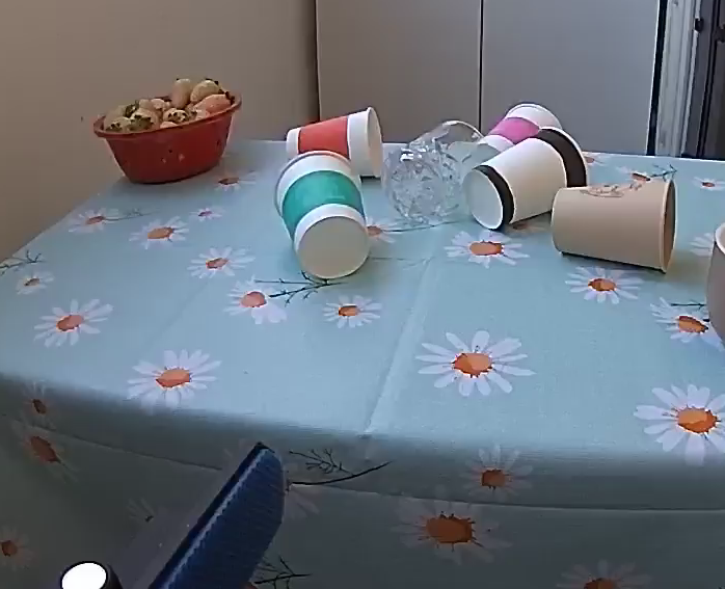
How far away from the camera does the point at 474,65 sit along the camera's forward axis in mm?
1767

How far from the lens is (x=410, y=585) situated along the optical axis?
38.4cm

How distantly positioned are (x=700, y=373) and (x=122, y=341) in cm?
38.4

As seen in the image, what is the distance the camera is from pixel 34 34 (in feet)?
2.828

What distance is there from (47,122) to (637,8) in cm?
150.6

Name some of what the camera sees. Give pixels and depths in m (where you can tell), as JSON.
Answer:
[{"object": "pink-banded cup", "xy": [524, 128]}, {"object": "black-banded cup", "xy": [524, 180], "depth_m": 0.515}, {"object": "tan cup", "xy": [614, 221], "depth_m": 0.439}, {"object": "clear glass", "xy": [425, 180]}, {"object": "daisy tablecloth", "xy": [331, 375], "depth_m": 0.380}, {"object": "orange-banded cup", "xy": [333, 138]}]

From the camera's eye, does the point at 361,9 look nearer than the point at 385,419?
No

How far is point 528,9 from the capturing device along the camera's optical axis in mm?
1640

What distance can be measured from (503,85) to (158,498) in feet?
5.395

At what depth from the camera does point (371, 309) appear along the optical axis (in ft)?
1.456

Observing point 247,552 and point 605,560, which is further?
point 605,560

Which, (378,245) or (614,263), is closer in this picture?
(614,263)

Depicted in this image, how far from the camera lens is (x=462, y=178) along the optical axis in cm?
55.1

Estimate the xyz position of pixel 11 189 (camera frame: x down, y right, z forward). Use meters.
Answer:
(-0.151, -0.559, 0.880)

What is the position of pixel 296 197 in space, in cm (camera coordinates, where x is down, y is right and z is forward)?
(-7.3, -5.3, 49.1)

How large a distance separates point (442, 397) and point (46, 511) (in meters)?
0.357

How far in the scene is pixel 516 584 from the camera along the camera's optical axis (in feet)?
1.176

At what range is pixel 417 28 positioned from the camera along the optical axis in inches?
69.44
